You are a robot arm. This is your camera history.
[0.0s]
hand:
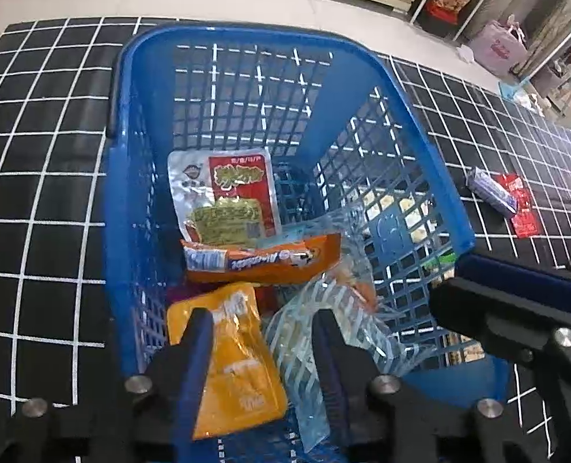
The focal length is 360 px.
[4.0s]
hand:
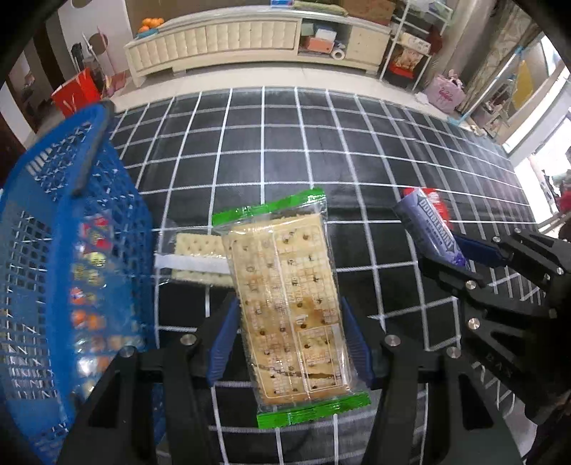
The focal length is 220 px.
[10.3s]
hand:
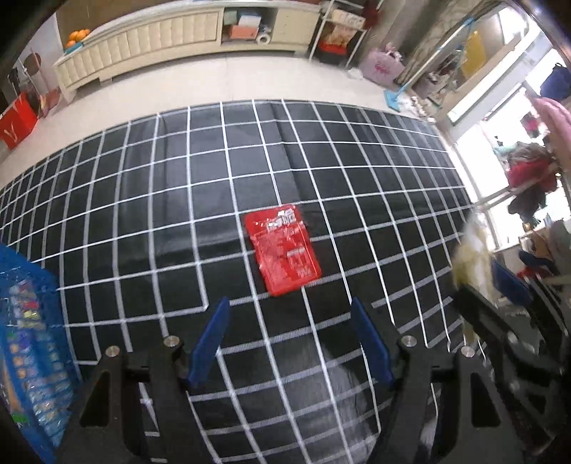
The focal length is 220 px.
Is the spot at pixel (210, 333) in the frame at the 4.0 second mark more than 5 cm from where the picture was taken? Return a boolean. true
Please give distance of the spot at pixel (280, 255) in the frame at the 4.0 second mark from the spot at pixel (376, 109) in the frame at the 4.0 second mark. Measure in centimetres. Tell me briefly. Close to 32.2 cm.
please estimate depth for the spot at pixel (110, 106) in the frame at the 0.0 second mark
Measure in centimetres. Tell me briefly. Roughly 14.7 cm.
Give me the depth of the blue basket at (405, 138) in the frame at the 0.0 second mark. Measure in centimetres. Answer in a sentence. It's about 20.9 cm away.
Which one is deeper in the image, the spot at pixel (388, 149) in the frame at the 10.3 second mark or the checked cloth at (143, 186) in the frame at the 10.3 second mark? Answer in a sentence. The spot at pixel (388, 149) in the frame at the 10.3 second mark is the more distant one.
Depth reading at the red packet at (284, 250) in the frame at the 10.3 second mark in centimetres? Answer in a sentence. I'd say 22.9 cm.
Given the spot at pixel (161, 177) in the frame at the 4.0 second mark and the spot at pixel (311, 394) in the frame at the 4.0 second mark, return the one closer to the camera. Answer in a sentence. That would be the spot at pixel (311, 394) in the frame at the 4.0 second mark.
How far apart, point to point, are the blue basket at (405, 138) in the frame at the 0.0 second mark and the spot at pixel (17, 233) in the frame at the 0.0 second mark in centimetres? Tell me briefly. Best guess: 29.5 cm.
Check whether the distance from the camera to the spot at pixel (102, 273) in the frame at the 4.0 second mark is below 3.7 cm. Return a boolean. false
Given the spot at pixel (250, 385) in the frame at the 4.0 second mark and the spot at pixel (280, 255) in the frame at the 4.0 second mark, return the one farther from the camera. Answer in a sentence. That's the spot at pixel (250, 385) in the frame at the 4.0 second mark.
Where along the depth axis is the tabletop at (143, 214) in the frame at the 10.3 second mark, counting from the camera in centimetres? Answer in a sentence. It's roughly 21.0 cm from the lens.
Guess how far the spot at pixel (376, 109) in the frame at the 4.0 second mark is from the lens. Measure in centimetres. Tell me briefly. Close to 29.2 cm.
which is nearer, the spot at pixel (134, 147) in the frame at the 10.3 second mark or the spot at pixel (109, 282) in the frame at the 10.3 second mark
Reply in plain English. Should be the spot at pixel (109, 282) in the frame at the 10.3 second mark.
